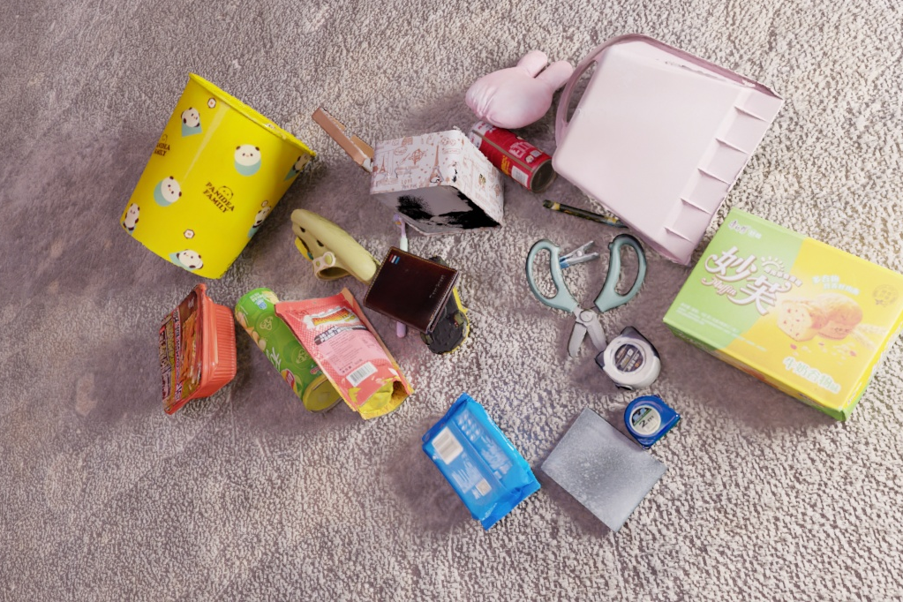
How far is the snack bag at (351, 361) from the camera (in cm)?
112.9
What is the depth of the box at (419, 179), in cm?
112.6
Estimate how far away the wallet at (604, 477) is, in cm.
95.7
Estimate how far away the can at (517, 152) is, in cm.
112.8
